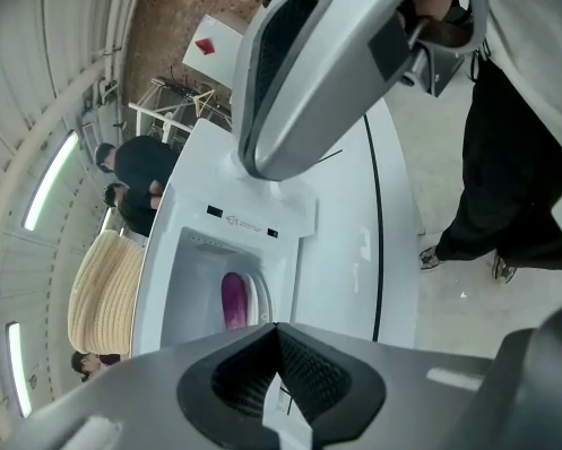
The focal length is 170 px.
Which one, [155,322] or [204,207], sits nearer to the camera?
[155,322]

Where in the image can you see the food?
(234,301)

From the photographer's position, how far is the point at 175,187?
0.582 ft

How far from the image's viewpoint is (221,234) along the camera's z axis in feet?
0.71

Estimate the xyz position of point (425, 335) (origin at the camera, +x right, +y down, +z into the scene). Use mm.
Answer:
(715, 518, 581)

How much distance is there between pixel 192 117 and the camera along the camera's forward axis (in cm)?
200.0

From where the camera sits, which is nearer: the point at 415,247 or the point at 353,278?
the point at 415,247

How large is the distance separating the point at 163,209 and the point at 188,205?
30mm

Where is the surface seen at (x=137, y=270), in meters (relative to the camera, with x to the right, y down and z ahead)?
(-0.220, 0.065, 0.209)

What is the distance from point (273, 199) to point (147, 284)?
19.4 cm

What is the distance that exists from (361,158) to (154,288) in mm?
378

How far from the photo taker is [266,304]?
0.844 ft

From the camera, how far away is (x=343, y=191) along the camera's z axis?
12.20 inches

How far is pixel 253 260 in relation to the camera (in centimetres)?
27.1

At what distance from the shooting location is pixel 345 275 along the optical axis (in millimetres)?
251

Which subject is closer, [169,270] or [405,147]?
[169,270]

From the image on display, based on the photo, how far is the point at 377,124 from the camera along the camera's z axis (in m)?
0.29

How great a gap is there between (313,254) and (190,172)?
0.24 meters
